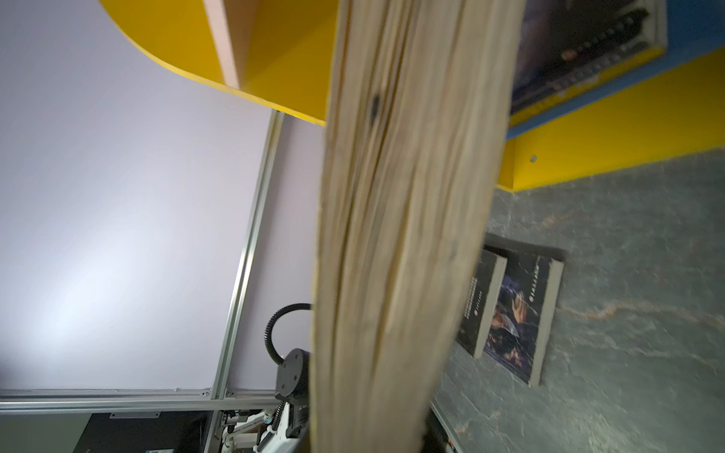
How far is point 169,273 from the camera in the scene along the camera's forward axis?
62.5cm

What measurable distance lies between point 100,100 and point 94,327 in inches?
19.05

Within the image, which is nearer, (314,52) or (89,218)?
(314,52)

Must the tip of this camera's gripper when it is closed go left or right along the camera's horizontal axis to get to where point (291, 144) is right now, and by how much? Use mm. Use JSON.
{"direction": "left", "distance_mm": 188}

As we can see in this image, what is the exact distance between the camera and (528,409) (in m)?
0.315

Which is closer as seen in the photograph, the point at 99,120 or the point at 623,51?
the point at 623,51

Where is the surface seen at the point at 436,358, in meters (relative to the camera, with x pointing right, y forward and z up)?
(0.019, 0.066, -0.034)

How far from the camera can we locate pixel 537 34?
0.184m

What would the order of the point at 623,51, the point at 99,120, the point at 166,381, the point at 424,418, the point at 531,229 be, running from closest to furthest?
the point at 424,418 < the point at 623,51 < the point at 531,229 < the point at 99,120 < the point at 166,381

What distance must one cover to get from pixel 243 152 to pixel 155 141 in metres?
0.184

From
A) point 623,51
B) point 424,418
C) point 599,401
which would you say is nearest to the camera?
point 424,418

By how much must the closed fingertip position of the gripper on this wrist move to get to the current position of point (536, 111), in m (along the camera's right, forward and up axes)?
(0.149, 0.127, 0.137)

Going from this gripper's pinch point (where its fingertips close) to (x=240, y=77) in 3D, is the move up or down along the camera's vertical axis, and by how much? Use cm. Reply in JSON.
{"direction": "up", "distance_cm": 17.9}

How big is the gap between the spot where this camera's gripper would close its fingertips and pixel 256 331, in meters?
0.728

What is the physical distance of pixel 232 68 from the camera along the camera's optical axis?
0.225 m

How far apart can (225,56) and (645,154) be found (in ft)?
1.286

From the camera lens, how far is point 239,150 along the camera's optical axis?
2.058 ft

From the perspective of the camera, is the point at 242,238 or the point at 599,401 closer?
the point at 599,401

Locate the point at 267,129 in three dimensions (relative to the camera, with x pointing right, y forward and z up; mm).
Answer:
(-244, 637, 210)

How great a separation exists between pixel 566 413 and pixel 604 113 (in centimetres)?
31.2

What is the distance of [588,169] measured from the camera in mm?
287

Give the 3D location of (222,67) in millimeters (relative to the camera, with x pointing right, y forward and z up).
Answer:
(-126, 224, 125)

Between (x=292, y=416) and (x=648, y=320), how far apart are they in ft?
1.048

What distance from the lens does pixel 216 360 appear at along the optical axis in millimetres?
686

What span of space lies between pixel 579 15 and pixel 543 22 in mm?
24

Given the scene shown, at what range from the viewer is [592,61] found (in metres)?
0.160

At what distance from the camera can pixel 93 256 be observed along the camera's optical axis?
576mm
